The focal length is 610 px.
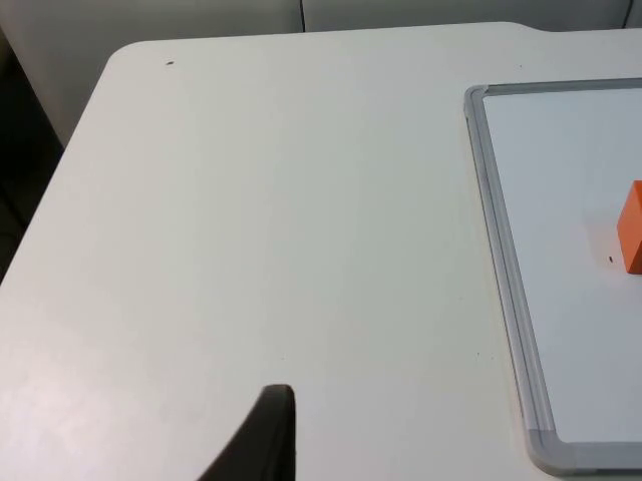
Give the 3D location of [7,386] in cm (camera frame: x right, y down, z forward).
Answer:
(-22.9, 9.7, 44.8)

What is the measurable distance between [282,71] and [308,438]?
43.9 cm

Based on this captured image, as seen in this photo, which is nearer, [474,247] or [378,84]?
[474,247]

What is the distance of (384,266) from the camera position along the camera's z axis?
500mm

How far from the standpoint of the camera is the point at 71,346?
0.468m

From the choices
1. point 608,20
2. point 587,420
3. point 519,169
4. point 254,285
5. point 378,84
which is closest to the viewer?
point 587,420

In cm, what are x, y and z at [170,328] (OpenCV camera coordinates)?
(-11.9, 5.9, 47.4)

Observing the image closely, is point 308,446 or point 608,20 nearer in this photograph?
point 308,446

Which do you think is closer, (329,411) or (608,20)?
(329,411)

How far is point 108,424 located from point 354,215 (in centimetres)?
25.7

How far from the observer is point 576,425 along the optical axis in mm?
399

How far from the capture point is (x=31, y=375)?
1.489 ft

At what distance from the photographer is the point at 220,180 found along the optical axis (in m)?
0.584

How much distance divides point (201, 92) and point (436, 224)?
0.321 metres

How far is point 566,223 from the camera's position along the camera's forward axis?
0.508 metres

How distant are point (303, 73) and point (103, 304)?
1.148 feet

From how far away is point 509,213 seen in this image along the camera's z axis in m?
0.522

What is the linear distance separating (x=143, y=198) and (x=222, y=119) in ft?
0.430

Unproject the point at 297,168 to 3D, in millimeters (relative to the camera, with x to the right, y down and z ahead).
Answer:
(-26, -80, 587)

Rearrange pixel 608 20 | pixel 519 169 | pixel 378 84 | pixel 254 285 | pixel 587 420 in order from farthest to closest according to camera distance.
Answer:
pixel 608 20 → pixel 378 84 → pixel 519 169 → pixel 254 285 → pixel 587 420

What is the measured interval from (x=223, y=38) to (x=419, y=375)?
51.4cm

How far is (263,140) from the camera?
0.620m

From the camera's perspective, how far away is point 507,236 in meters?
0.506
